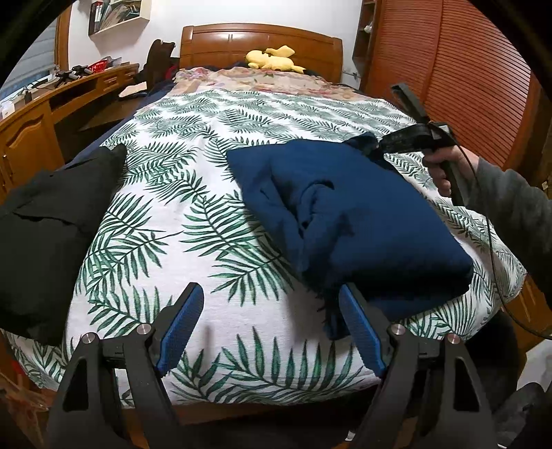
Which sits closer to the camera, the yellow plush toy located at (273, 58) or the leaf-print bedspread located at (165, 214), in this frame? Answer in a sentence. -> Of the yellow plush toy located at (273, 58) and the leaf-print bedspread located at (165, 214), the lower depth value goes to the leaf-print bedspread.
How far is the spot at pixel (395, 331) from where the picture was taken? Answer in a sentence. -> The spot at pixel (395, 331) lies at roughly 71 mm from the camera.
is the spot at pixel (323, 268) closer than 300 mm to the camera
Yes or no? -> Yes.
how far away is the spot at pixel (181, 266) from the camera in this shot
Answer in a sentence. -> Looking through the camera, the spot at pixel (181, 266) is about 167 mm away.
Work out which of the spot at pixel (340, 131) and the spot at pixel (410, 171) is closer to the camera. Answer in a sentence. -> Comparing the spot at pixel (340, 131) and the spot at pixel (410, 171), the smaller distance from the camera belongs to the spot at pixel (410, 171).
Estimate the distance between the camera and the spot at pixel (314, 279). Answer in a sentence. -> The picture puts the spot at pixel (314, 279) at a depth of 133 mm.
In this photo, does the spot at pixel (200, 242) lie less than 110 mm from the point the shot was taken from? Yes or no? -> No.
